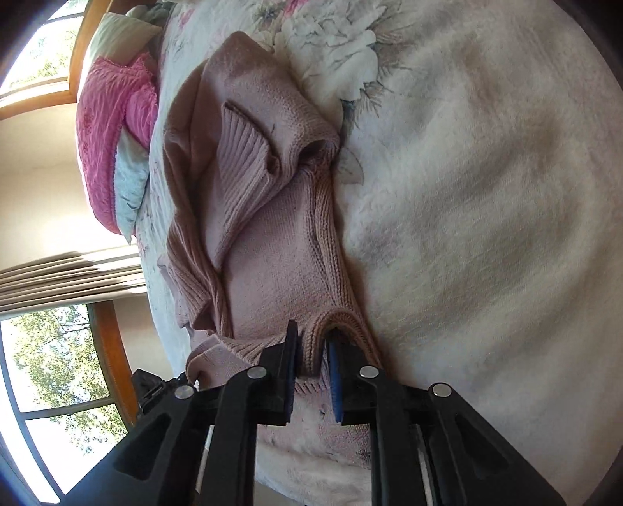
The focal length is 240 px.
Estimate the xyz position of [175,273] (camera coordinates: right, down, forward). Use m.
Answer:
(-0.178, 0.012, 0.277)

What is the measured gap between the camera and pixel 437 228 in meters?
0.094

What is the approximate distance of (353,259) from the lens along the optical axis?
0.131 m

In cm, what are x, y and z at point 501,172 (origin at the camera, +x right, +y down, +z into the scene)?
(7.7, -3.8, 6.9)

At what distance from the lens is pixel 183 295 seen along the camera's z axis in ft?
0.925

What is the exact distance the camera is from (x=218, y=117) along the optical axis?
17.1 centimetres

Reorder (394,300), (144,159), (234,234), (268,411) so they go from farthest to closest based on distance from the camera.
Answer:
(144,159), (234,234), (394,300), (268,411)

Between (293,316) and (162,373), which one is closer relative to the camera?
(293,316)

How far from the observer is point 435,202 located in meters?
0.092

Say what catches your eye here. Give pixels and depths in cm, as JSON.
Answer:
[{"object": "ribbed cuff", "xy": [241, 167], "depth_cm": 17.9}]

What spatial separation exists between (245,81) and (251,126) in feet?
0.125

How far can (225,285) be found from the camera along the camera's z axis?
0.846ft

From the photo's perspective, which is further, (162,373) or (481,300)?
(162,373)

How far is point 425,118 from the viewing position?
3.37 inches

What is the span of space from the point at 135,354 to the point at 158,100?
1374 mm

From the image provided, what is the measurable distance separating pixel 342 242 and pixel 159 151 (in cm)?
50.5

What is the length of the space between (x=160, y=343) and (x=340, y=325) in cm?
154.2

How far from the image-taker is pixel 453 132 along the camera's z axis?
78mm
